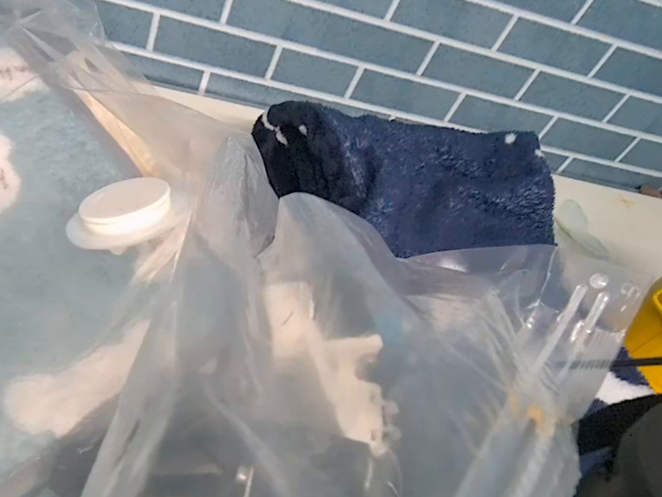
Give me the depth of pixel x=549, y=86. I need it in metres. 0.718 metres
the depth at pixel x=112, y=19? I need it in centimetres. 53.3 centimetres
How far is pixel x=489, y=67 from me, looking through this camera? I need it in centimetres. 68.1 centimetres
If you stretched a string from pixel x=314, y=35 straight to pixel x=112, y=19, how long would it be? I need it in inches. 7.5 inches
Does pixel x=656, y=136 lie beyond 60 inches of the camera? no
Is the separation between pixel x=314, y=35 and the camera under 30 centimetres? no
